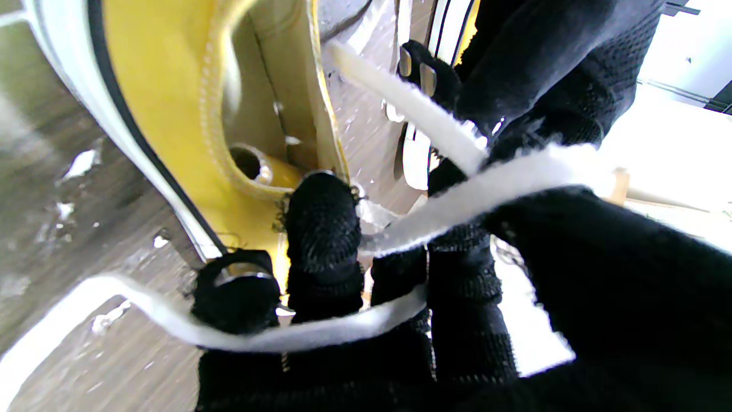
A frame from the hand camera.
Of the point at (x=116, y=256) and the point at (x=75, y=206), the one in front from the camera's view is the point at (x=75, y=206).
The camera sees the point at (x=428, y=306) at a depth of 4 in.
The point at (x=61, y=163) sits 4 in from the camera.
